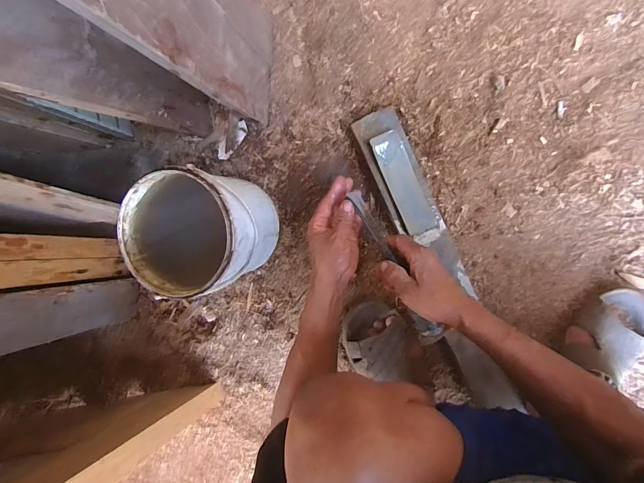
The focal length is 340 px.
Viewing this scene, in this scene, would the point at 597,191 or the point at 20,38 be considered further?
the point at 597,191

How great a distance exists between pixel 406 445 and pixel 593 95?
2.095 ft

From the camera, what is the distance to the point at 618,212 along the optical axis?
56.8cm

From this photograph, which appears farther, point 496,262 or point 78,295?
point 496,262

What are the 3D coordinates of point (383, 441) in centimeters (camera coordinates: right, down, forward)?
(4.7, 15.2, 25.4)

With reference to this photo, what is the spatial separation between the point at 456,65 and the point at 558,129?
206mm

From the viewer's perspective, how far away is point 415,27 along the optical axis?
1.891 feet

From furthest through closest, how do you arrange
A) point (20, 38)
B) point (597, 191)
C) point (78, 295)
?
1. point (597, 191)
2. point (78, 295)
3. point (20, 38)

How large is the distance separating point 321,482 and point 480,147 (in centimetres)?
54.9

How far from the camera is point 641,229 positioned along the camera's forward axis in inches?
22.27

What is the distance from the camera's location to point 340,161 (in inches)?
23.99

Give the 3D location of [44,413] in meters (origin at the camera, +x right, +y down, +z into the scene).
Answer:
(-0.537, 0.332, 0.648)

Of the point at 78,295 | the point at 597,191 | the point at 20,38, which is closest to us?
the point at 20,38

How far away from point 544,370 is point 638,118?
0.49 m

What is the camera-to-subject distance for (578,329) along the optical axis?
562 millimetres

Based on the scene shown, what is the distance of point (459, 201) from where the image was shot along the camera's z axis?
0.60 m

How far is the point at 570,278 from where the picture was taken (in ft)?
1.91

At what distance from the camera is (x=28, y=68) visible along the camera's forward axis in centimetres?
37.4

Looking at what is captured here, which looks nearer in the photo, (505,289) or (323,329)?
(323,329)

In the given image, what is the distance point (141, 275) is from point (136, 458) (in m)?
0.23

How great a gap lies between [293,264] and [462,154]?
1.179 feet

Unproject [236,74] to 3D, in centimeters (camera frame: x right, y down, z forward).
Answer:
(-13.3, -26.0, 52.1)

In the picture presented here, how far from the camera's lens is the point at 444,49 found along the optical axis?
1.880 feet
